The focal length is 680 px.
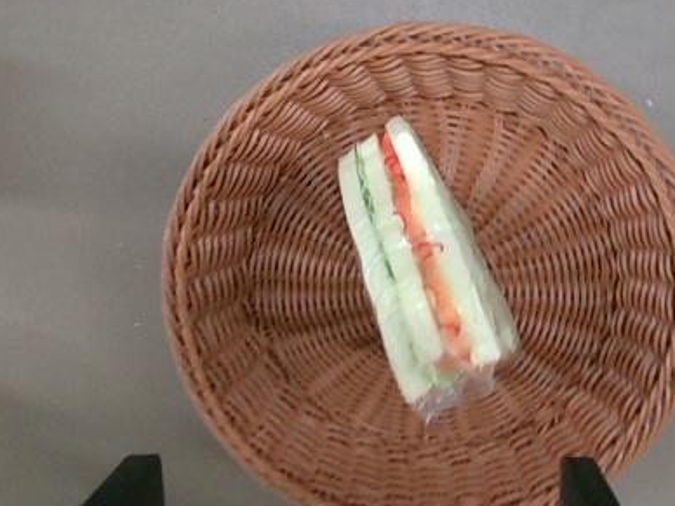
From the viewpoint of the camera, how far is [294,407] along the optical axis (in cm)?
42.6

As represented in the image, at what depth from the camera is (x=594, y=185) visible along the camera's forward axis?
37.3 cm

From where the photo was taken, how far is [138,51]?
0.406 metres

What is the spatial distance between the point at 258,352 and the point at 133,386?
0.314 ft

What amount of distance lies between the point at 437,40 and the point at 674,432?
0.950 feet

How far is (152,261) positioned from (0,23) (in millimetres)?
161

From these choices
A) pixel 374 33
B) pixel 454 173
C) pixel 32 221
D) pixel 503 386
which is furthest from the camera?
pixel 32 221

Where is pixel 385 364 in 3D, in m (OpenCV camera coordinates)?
(0.030, 0.068, 0.412)

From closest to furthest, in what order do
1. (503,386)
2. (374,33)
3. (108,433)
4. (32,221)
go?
(374,33), (503,386), (32,221), (108,433)

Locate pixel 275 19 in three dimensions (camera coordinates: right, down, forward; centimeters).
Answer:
(-3.4, -13.3, 39.0)

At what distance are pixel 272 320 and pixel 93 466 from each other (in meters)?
0.171

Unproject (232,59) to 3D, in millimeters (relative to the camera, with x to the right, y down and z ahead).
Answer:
(-60, -112, 399)

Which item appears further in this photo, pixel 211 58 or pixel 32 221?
pixel 32 221

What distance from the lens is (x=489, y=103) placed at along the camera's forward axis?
0.367 m

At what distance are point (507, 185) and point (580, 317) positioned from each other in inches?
3.65

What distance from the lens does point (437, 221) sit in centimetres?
31.8

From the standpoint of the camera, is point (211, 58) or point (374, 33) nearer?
point (374, 33)

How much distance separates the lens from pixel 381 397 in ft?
1.378

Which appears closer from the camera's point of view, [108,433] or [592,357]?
[592,357]

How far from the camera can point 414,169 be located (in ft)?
1.103

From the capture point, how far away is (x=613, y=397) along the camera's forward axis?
14.87 inches

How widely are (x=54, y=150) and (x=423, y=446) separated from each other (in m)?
0.290

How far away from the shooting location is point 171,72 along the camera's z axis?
1.333 feet
